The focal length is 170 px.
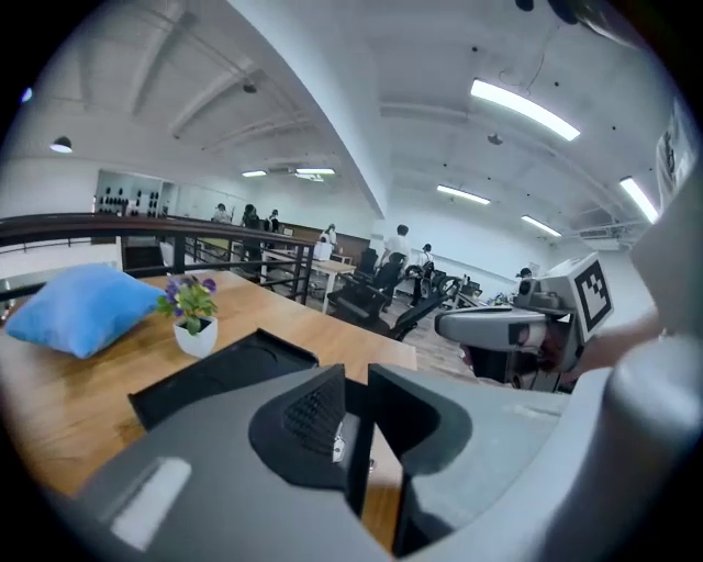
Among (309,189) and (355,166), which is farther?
(309,189)

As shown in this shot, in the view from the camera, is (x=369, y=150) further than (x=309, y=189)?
No

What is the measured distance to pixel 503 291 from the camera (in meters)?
3.54

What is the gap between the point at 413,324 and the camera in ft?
3.72

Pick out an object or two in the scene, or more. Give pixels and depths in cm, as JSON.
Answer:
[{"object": "container", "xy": [219, 374], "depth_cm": 17.0}]

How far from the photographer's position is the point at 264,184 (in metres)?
4.98

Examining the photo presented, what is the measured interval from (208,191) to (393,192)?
5.58 meters

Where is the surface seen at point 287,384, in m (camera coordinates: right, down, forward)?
(-0.031, 0.049, 0.068)

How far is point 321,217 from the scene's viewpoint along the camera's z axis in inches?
189.96

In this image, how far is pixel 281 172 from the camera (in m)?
4.07

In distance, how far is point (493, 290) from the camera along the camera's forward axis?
364.0cm

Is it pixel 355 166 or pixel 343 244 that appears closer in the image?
pixel 355 166

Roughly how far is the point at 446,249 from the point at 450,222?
74.5 cm

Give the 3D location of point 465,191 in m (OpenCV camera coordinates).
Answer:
(2.246, -1.817, 2.705)

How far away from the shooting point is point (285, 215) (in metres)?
5.05

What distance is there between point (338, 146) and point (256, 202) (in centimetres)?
506.3

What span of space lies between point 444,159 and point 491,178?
1099 millimetres

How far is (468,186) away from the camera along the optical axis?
3.17 meters
